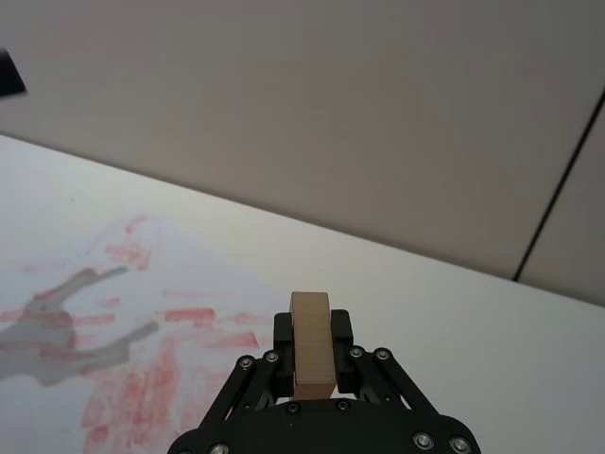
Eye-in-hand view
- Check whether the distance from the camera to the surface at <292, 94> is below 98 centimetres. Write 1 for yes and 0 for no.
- 1
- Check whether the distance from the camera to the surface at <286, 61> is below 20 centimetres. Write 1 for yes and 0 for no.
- 0
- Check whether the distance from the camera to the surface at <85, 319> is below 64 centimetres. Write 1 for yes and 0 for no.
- 1
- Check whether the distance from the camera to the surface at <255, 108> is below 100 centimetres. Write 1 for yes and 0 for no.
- 1
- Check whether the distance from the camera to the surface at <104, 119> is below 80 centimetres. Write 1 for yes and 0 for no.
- 1
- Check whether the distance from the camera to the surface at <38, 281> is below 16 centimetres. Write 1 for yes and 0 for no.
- 0
